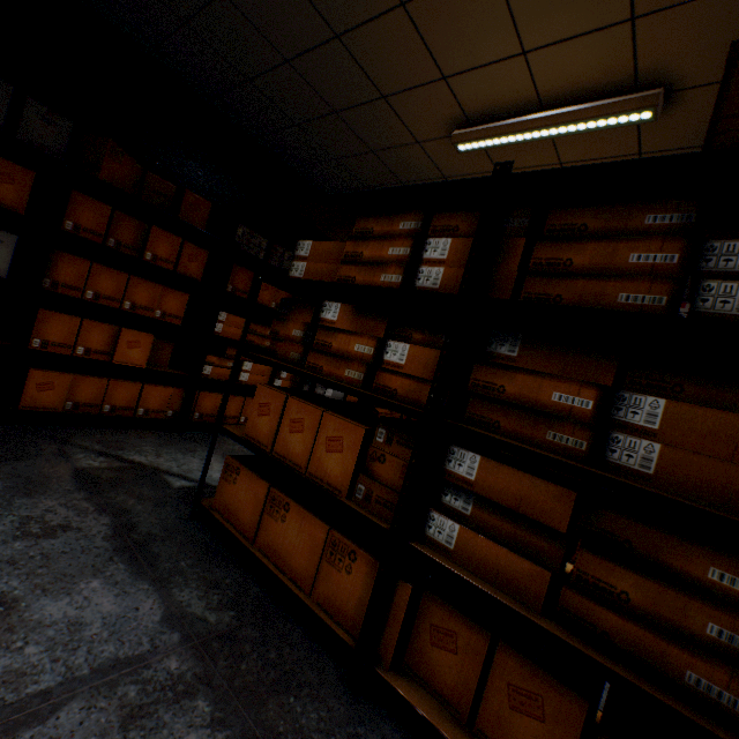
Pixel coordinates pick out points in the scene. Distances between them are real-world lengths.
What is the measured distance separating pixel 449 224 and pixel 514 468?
0.90 metres

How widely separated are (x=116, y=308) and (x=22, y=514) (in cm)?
166

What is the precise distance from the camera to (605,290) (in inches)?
41.1

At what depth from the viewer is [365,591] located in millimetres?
1302

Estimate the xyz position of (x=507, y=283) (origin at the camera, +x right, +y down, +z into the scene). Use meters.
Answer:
(0.46, -0.29, 1.23)

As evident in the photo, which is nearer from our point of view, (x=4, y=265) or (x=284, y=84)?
(x=4, y=265)

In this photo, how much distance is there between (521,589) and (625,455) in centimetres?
47

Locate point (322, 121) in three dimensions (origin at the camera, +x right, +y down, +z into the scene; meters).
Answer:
(-0.40, -2.10, 3.14)

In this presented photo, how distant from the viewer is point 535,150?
108 inches

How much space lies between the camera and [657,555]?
891 millimetres

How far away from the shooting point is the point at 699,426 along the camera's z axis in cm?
91

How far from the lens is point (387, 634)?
122 cm

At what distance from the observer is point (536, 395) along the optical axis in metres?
1.13

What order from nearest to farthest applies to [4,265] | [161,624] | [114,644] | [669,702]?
1. [669,702]
2. [114,644]
3. [161,624]
4. [4,265]

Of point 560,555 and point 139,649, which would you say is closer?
point 560,555

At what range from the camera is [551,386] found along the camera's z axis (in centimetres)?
111

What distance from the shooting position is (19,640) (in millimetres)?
1077

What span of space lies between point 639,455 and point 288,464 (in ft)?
4.19

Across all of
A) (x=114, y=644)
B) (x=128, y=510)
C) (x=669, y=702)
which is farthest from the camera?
(x=128, y=510)

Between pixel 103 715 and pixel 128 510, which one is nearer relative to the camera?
pixel 103 715

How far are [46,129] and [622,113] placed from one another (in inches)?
139

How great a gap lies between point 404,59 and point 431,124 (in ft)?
1.84

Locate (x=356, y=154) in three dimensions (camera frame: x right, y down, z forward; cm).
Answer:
(-12, -203, 347)
